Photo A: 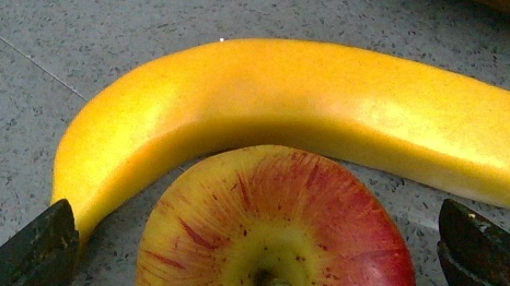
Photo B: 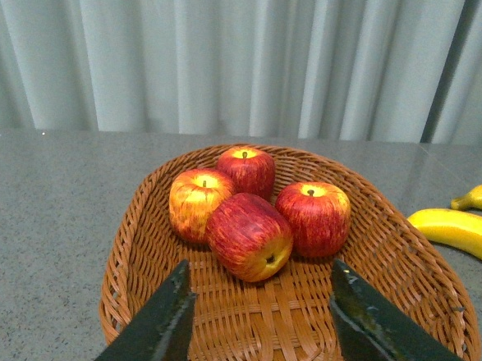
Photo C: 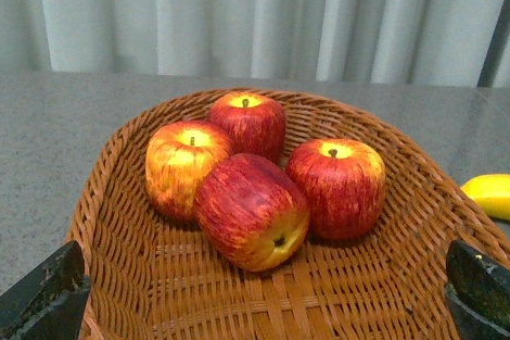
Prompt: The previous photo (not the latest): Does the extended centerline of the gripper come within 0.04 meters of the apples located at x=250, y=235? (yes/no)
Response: no

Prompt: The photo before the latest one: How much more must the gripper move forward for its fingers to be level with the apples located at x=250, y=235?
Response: 0.128 meters

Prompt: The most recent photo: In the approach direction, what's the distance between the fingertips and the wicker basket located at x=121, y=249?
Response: 0.126 meters

